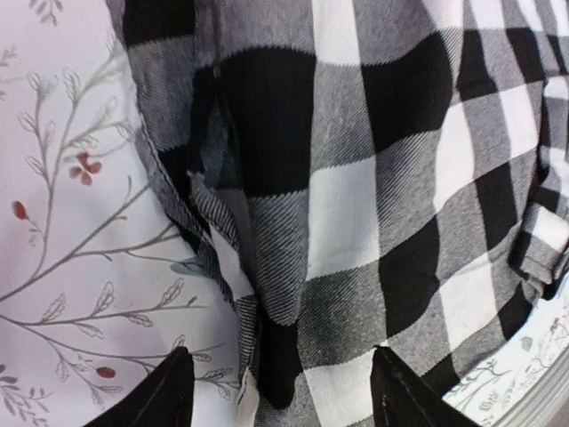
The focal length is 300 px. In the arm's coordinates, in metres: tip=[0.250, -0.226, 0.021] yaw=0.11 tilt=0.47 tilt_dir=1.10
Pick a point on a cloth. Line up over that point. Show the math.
Cloth: pixel (376, 164)
Going straight down, the gripper lands at: (281, 360)
Error right in the picture ≈ 0.036 m
Error up in the picture ≈ 0.067 m
Picture right, in the arm's axes = (cos(yaw), sin(yaw)) = (cos(0.11), sin(0.11)) = (0.994, 0.110)
Picture up, in the arm's axes = (-sin(yaw), cos(yaw)) = (-0.110, 0.994)
Move = error right × picture right + error up × picture up = 0.036 × (0.994, 0.110) + 0.067 × (-0.110, 0.994) = (0.028, 0.071) m
Goal = tip + move = (0.250, -0.226) + (0.028, 0.071) = (0.278, -0.155) m
Length of the move = √(0.028² + 0.071²) = 0.076 m
Lined up to begin with (within 0.02 m)? 0.076 ≥ 0.02, so no
